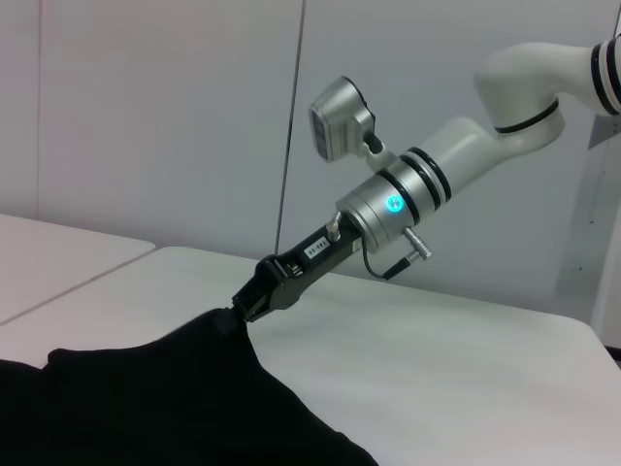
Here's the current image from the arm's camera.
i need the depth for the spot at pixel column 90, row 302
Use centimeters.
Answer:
The depth is 60.3 centimeters.
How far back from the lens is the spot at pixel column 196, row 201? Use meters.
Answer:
The depth is 0.835 meters.
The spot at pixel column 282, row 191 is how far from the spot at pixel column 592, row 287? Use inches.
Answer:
Close to 42.5 inches.
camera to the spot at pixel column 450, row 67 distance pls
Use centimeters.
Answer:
Around 73.3 centimeters.
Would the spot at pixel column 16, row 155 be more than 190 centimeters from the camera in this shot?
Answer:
No
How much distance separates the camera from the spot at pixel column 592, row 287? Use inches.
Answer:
Approximately 60.6 inches.
